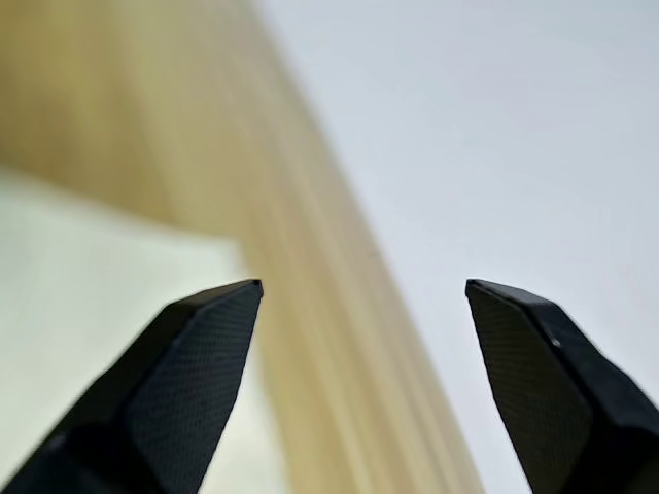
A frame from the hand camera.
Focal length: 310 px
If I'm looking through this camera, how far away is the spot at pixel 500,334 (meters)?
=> 0.08 meters
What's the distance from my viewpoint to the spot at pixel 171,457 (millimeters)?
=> 59 millimeters
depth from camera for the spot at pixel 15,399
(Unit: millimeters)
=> 152 millimeters
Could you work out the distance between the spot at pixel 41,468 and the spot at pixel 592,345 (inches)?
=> 4 inches
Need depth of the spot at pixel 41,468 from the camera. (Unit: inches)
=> 2 inches
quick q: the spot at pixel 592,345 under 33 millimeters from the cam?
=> No
